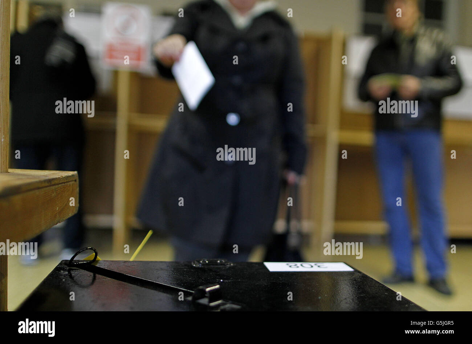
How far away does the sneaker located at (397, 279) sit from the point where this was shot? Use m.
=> 3.49 meters.
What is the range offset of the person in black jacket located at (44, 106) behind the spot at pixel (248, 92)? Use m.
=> 1.00 meters.
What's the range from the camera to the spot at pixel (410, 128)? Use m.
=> 3.38 meters.
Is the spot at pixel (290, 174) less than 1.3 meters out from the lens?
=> No.
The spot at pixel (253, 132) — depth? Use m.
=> 2.62 meters.
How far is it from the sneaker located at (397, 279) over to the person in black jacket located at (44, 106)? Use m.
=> 2.33 meters.
